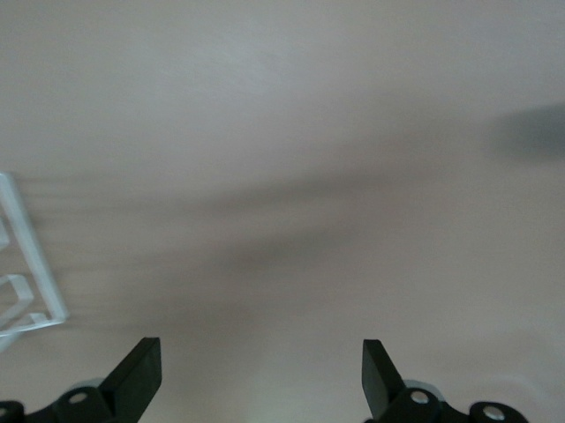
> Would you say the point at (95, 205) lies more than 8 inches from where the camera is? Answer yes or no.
Yes
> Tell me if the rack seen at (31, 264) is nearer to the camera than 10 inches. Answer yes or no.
No
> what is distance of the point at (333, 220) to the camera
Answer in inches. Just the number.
20.2
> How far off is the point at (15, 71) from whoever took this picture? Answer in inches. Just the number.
16.3
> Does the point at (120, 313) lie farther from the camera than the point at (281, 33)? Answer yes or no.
Yes
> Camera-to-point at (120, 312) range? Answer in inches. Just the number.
20.3
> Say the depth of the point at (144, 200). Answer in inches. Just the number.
18.6
